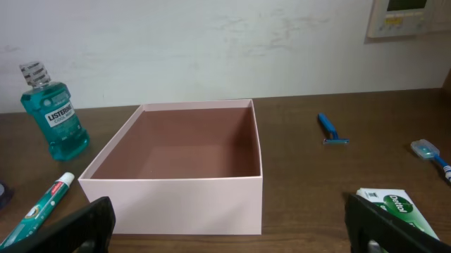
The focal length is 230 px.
### Tell me which way, left or right, the TCP should go for the white label near (60, 115).
Left

### To center the gripper on the bottle near (46, 102), go left or right?
Left

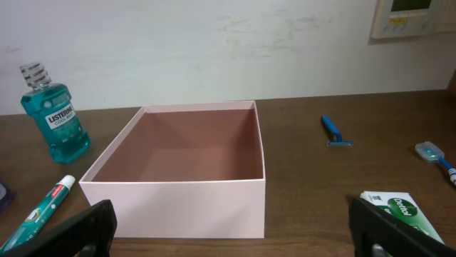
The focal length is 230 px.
### Tell me which way, left or right, the TCP should go for the white label near (60, 117).
Left

### To center the gripper on the bottle near (46, 103), go left or right?
Left

